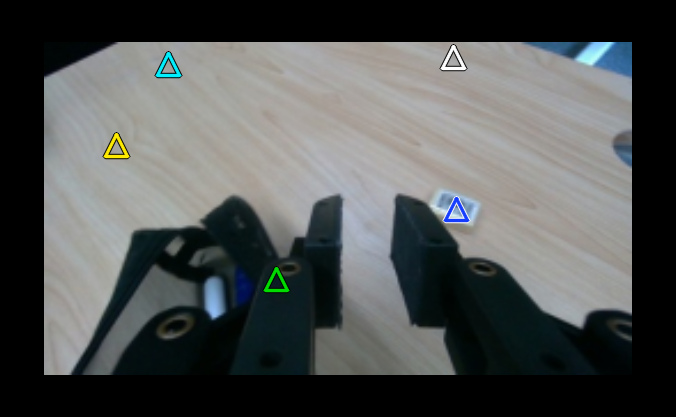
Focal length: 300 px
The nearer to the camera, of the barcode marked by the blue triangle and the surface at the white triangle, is the barcode marked by the blue triangle.
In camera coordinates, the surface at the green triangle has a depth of 6.6 cm.
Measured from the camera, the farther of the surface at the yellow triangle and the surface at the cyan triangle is the surface at the cyan triangle.
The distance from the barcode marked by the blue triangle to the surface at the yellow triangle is 31.3 cm.
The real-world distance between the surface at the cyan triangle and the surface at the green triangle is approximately 39.5 cm.
